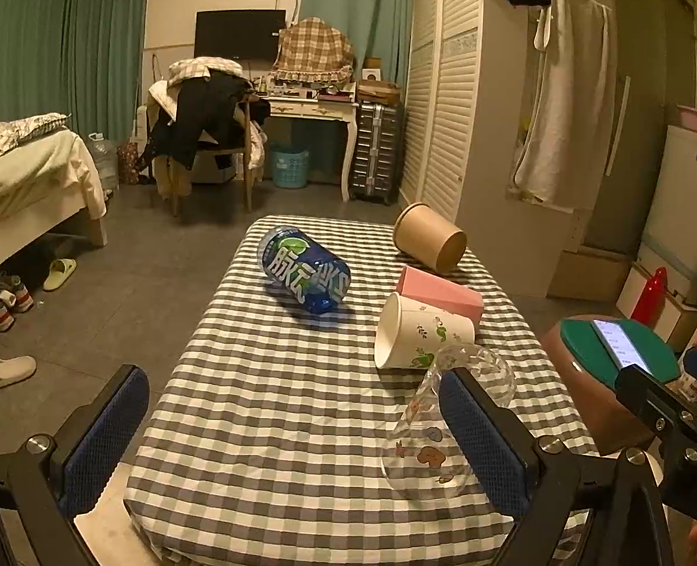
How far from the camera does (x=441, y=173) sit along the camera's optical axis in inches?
68.21

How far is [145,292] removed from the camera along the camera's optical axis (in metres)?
1.230

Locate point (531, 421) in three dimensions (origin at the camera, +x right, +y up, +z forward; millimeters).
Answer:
(177, -130, 287)

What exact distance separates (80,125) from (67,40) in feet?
3.148

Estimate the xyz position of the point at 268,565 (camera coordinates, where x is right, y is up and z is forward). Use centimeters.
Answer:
(-4.0, -17.1, 16.1)

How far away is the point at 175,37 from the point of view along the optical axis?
2.217m

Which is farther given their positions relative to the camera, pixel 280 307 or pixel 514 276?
pixel 514 276

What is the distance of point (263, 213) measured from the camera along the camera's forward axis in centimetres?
212.4

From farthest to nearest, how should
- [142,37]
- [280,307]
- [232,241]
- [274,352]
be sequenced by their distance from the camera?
[142,37]
[232,241]
[280,307]
[274,352]

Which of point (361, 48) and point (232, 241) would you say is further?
point (361, 48)

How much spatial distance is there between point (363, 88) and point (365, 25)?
637 mm

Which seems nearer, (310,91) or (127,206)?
(127,206)

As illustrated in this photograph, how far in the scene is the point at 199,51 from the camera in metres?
2.251

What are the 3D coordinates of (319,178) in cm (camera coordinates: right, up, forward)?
(-22.3, 83.6, 277.9)

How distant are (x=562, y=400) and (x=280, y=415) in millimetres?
280

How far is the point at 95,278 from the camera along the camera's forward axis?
4.076ft

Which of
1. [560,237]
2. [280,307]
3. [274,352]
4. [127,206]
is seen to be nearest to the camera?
[274,352]

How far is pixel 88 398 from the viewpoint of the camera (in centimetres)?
75.1

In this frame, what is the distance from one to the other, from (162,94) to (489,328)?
6.165ft

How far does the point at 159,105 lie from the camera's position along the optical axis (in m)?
1.559

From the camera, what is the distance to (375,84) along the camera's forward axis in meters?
2.246

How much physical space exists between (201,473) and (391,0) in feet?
10.063

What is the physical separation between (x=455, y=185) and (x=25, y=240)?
180.4 cm
